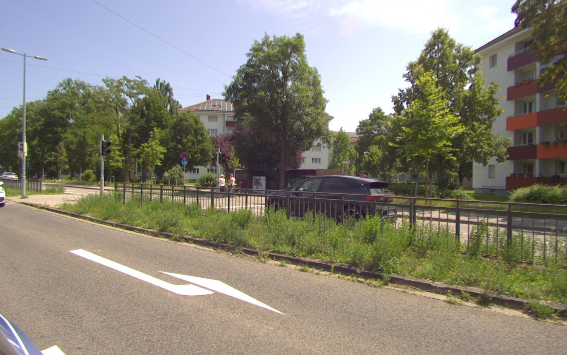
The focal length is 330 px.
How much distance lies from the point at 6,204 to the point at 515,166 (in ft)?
120

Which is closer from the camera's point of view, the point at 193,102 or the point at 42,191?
the point at 42,191

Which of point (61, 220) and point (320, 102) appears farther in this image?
point (320, 102)

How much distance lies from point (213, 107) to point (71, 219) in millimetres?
59903

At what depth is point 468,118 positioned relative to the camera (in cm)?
2066

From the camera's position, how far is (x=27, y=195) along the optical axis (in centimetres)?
1679

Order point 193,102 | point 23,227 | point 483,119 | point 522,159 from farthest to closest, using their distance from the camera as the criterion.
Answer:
point 193,102 > point 522,159 > point 483,119 > point 23,227

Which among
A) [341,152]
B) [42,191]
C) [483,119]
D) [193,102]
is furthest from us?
[193,102]

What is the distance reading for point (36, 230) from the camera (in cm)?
744

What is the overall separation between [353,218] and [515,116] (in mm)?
29452

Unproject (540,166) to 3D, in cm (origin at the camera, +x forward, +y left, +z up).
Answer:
(2743, -2108, 88)

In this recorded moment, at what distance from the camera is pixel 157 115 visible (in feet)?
160

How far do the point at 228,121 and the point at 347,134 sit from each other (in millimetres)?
26556

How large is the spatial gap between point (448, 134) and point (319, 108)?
12840 millimetres

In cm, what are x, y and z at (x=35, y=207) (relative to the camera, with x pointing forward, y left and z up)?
(1209, 936, -109)

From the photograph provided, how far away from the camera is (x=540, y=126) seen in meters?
27.4

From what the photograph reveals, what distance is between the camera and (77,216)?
378 inches

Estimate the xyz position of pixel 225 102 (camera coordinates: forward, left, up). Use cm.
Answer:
(6977, 1241, 1561)

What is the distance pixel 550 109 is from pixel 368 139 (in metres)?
46.4

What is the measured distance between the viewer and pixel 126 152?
4957 cm

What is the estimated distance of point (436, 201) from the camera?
5.62 metres

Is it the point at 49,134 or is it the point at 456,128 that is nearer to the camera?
the point at 456,128

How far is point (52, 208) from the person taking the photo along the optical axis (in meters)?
11.5
